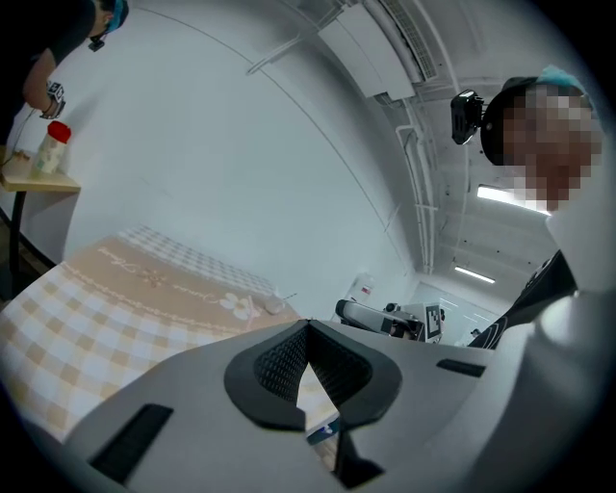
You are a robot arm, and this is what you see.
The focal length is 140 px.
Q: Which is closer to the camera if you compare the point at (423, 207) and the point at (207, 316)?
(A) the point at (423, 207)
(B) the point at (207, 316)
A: B
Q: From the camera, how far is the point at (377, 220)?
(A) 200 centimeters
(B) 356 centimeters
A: A
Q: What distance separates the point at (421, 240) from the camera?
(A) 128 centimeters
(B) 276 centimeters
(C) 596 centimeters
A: B
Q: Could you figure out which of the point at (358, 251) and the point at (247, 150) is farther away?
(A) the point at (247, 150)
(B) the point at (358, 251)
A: B
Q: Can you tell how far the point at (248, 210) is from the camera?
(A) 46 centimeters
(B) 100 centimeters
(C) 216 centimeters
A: B
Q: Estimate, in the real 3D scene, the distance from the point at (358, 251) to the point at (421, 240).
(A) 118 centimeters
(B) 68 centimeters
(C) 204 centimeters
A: C
